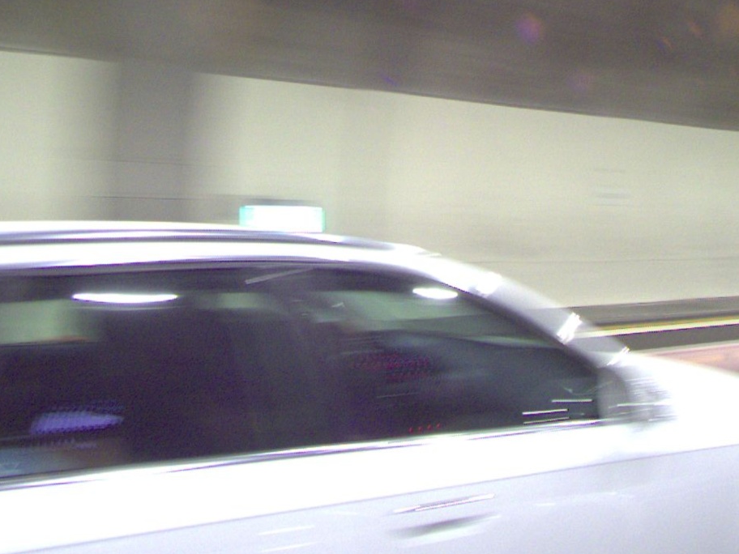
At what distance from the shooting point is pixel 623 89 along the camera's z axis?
12980 millimetres

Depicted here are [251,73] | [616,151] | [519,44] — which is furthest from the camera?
[616,151]

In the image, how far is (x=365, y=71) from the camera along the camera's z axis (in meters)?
10.4

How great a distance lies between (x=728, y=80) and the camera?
14119 millimetres

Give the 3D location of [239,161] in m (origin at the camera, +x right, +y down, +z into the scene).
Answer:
(-1.62, -1.38, 9.79)

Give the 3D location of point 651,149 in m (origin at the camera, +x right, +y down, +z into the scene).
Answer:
(4.86, -2.13, 13.89)

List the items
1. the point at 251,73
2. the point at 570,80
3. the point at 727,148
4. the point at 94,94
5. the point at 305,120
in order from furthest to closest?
the point at 727,148
the point at 570,80
the point at 305,120
the point at 251,73
the point at 94,94

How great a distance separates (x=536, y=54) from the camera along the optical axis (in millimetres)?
11680

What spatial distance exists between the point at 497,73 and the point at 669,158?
177 inches

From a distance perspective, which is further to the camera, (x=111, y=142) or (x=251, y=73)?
(x=251, y=73)

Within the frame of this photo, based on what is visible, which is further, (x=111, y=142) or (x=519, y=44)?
(x=519, y=44)

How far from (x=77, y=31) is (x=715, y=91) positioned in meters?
10.9

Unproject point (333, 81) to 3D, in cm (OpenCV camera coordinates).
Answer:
(-47, -243, 1015)

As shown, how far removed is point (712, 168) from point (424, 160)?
668 cm

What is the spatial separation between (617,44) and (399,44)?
3.96m

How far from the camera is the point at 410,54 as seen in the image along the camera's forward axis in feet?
34.7

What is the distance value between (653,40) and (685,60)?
3.17ft

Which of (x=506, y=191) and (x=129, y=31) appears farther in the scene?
(x=506, y=191)

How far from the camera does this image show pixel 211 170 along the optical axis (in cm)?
964

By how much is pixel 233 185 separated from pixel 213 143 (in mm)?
560

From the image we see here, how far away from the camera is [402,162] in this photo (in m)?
11.1

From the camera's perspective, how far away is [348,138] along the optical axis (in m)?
10.6

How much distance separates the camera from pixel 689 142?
14.4 meters
